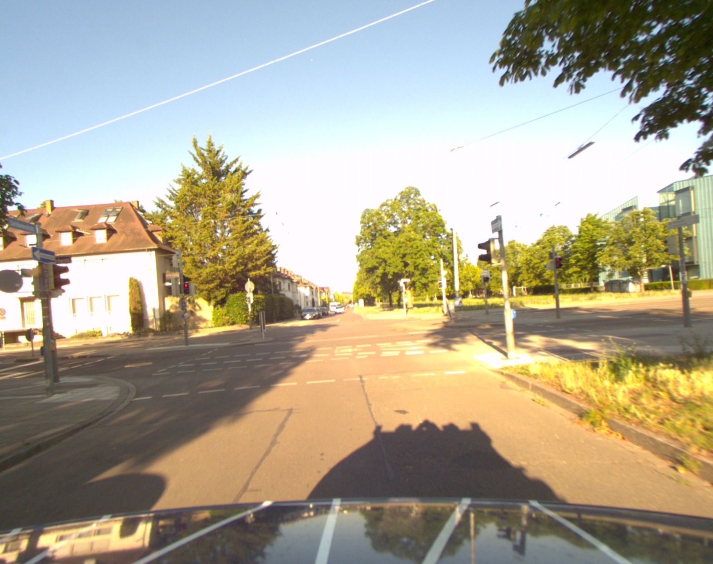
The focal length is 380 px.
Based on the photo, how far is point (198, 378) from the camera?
969 centimetres

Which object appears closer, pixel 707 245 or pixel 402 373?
pixel 402 373

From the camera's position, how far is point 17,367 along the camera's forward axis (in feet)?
49.8

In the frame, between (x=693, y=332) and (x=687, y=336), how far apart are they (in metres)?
1.87

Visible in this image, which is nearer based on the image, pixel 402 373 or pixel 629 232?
pixel 402 373

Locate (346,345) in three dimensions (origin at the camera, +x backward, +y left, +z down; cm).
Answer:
(-1483, 44, 249)

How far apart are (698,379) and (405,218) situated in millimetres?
37174

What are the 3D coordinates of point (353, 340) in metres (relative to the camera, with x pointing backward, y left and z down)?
(-17.16, 0.19, 2.68)

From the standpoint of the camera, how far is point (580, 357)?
935 centimetres

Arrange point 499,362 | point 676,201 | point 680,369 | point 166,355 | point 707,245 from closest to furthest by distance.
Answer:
point 680,369 < point 499,362 < point 166,355 < point 707,245 < point 676,201

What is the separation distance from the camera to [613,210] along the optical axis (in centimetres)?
6725

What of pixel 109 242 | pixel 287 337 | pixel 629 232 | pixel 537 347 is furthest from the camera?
pixel 629 232

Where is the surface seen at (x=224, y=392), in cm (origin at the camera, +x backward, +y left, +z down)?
(-768, 276, 229)

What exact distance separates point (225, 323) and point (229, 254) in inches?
254

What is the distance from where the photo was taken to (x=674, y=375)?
597 cm

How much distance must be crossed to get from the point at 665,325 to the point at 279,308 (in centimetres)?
3625

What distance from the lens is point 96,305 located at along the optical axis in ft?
106

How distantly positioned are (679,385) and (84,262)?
1527 inches

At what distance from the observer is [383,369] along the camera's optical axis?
9589 millimetres

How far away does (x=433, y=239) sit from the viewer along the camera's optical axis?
3827 centimetres

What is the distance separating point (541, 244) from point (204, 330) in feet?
170

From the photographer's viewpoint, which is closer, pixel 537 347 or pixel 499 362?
pixel 499 362

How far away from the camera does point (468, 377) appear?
836cm
